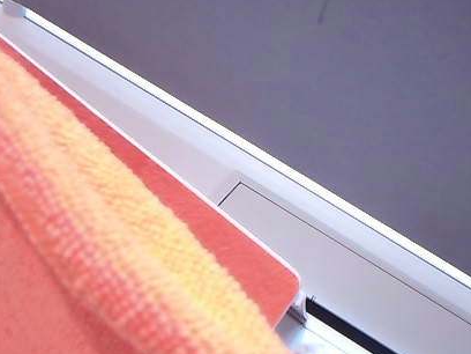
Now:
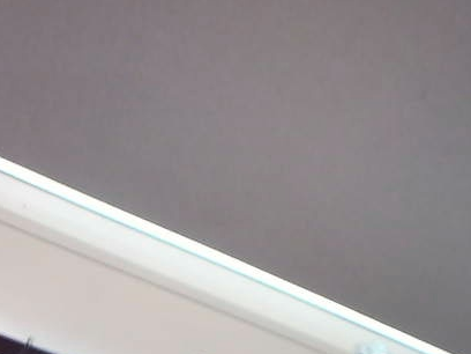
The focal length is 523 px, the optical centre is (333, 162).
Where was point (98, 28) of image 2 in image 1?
[371, 79]
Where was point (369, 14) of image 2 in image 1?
out of view
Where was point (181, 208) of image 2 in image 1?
[409, 214]
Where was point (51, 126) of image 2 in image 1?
[325, 145]
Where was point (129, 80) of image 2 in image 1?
[386, 116]
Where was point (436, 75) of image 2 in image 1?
out of view
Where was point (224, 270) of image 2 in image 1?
[435, 268]
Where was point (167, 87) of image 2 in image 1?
[413, 122]
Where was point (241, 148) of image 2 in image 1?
[464, 172]
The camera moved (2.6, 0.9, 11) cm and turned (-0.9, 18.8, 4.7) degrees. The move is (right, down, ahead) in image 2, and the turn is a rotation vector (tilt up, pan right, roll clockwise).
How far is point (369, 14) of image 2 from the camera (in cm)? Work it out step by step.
Match in image 1: out of view, so can't triangulate
Estimated depth ≈ 32.2 cm
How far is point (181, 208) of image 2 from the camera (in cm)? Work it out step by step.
Match in image 1: (409, 214)
Lens distortion: small
With the camera's turn undone = (409, 214) rotated by (0.9, -18.8, -4.7) degrees = (240, 207)
Disparity in x = 240 - 181 = 59 px
Pixels from centre = 240 - 333 = -93 px
Depth = (focal length · move right - pixels from centre · move ahead) / disparity = (523 · 2.6 - (-93) · 11) / 59 = (1359.8 - (-1023)) / 59 = 2382.8 / 59 = 40.4 cm
